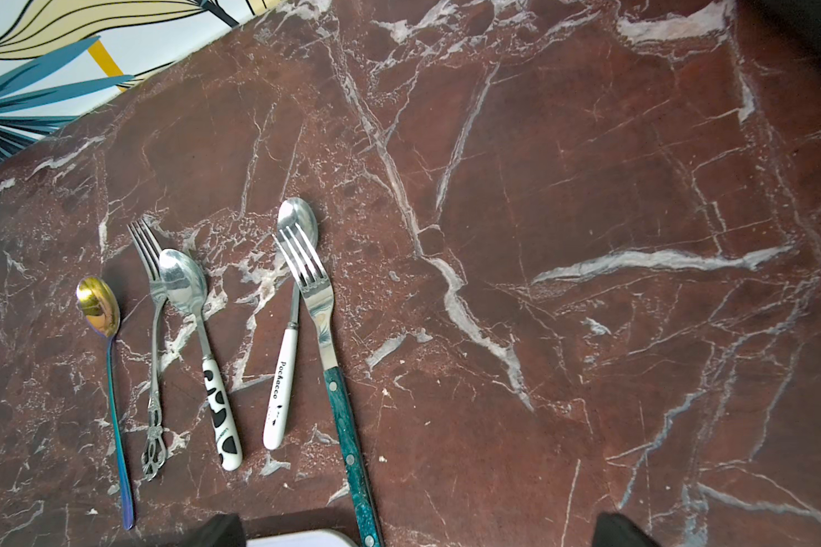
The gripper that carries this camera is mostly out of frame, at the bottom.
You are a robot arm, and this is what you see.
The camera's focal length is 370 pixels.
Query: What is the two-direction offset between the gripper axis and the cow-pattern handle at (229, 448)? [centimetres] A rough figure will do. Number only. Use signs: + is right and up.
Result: -13, -11
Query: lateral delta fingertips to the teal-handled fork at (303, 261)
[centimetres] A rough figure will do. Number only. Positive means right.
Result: -9
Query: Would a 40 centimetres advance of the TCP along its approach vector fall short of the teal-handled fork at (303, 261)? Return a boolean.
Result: False
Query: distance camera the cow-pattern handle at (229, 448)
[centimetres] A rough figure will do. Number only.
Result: 27
